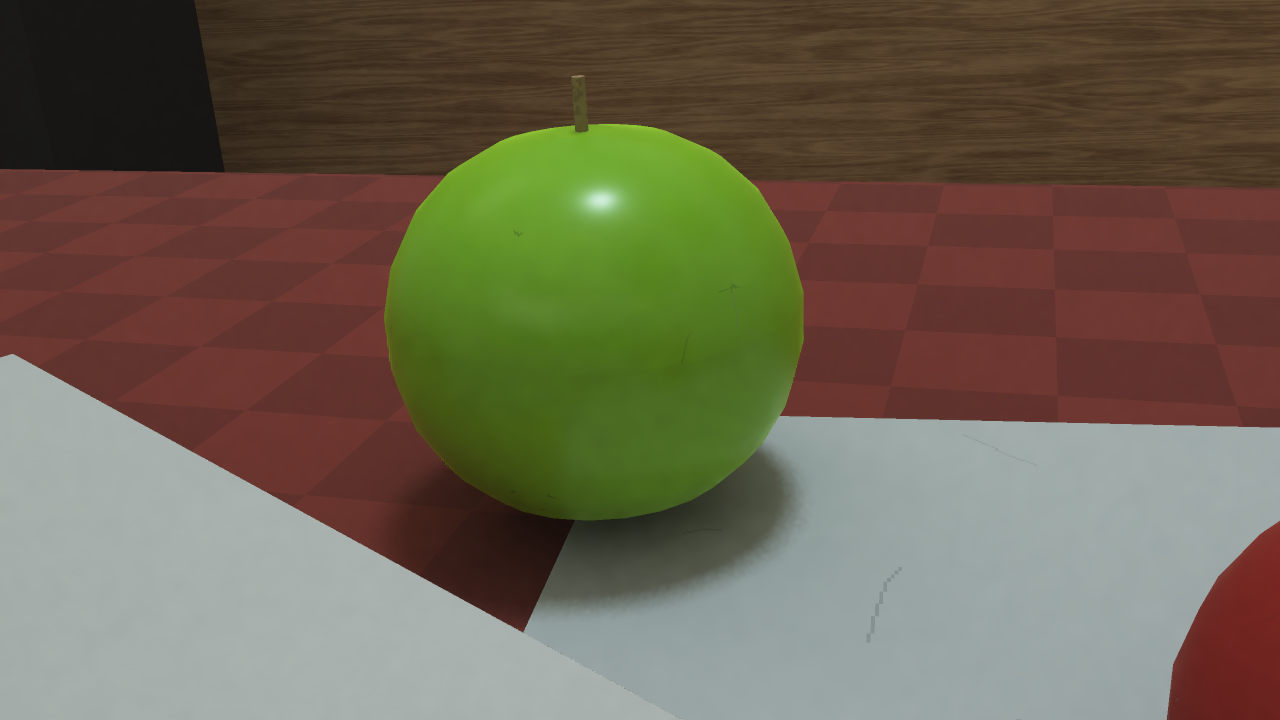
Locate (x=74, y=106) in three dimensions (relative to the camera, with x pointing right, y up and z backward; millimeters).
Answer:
(-944, 423, -2169)

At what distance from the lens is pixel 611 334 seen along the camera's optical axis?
0.218 m

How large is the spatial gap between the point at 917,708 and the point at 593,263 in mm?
88

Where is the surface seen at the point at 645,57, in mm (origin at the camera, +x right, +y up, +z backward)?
(12, 653, -2806)

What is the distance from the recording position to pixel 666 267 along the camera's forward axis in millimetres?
221

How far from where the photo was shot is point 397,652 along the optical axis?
128 mm

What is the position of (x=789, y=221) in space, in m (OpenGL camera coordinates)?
(0.053, 0.049, -0.461)

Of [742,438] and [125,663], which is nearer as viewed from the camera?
[125,663]

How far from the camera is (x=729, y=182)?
0.239 metres

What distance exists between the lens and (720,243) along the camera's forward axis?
228mm

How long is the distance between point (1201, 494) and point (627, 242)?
128mm

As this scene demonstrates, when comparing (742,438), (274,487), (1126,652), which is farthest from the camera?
(274,487)

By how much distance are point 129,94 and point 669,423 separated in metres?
2.316

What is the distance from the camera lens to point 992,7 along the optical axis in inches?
105.12

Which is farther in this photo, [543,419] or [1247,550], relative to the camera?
[543,419]

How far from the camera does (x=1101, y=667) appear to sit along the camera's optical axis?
0.678 ft

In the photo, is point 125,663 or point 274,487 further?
point 274,487

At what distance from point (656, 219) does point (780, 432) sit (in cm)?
8.6

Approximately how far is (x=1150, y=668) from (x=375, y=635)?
13.2 centimetres

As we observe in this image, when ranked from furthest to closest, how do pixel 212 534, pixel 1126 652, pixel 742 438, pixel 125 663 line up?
pixel 742 438, pixel 1126 652, pixel 212 534, pixel 125 663

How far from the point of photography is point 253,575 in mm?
144

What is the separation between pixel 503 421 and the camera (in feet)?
0.739

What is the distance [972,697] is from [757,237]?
0.087 m
